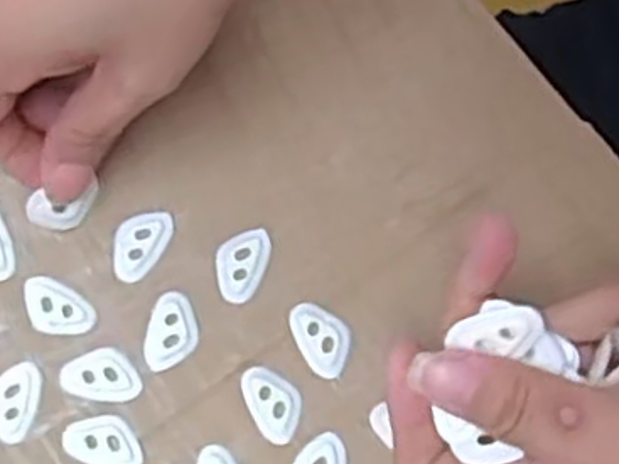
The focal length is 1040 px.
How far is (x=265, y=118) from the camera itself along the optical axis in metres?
0.363

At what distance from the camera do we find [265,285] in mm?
350

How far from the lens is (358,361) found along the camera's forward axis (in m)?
0.344

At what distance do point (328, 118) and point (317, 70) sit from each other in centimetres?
1.8

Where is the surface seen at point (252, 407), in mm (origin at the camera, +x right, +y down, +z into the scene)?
(-19, 57, 338)

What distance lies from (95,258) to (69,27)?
88 mm

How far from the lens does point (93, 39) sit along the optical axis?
0.296m

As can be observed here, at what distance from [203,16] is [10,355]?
128 millimetres

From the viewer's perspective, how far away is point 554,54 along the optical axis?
1.989ft

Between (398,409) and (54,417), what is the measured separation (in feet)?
0.379

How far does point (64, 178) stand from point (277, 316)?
0.273 feet

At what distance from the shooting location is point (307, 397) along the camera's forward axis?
341 mm

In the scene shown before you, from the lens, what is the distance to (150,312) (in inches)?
13.58

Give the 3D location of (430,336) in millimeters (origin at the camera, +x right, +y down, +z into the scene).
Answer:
(41, 35, 348)

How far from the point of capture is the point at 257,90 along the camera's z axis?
0.364 metres

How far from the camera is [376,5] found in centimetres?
37.6

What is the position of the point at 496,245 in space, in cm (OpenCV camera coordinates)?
(5.1, 0.4, 28.6)

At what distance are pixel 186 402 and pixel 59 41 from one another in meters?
0.122
